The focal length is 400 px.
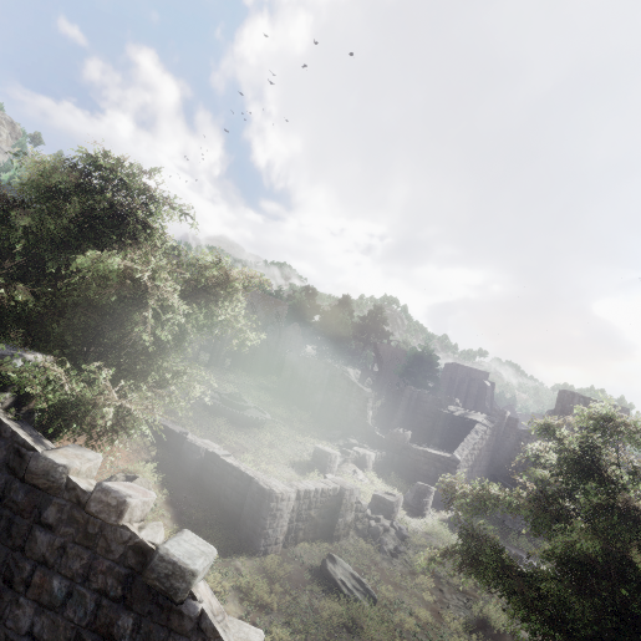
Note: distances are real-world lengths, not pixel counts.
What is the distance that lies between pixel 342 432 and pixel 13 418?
2992 centimetres

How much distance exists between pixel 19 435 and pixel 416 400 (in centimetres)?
4099

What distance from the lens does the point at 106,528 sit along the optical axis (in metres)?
5.74

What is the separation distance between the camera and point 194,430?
23214 mm

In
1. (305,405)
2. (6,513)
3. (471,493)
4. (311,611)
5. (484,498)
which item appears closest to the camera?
(6,513)

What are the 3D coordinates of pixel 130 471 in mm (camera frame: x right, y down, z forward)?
(-7802, 6255, 16076)

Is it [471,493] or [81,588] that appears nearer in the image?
[81,588]

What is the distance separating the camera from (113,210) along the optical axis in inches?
346

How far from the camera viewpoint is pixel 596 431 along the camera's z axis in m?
9.56

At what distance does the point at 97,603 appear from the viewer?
5.54 m

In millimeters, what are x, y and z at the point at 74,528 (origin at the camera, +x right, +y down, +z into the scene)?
(-3667, 3124, 5808)

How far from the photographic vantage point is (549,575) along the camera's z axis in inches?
329

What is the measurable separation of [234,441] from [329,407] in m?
15.5

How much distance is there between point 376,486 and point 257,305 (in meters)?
26.2

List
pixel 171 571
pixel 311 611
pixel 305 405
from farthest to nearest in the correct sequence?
pixel 305 405, pixel 311 611, pixel 171 571

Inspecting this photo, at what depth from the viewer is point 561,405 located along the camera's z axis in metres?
38.0

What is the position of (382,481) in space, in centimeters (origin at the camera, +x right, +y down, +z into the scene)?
(463, 1212, 2936)

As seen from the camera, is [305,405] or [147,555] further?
[305,405]

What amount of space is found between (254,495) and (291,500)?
1483mm

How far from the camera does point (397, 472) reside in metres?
32.6

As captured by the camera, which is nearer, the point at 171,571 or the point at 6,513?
the point at 171,571

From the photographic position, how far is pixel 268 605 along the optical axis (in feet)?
40.0

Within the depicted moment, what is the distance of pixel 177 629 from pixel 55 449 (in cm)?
335
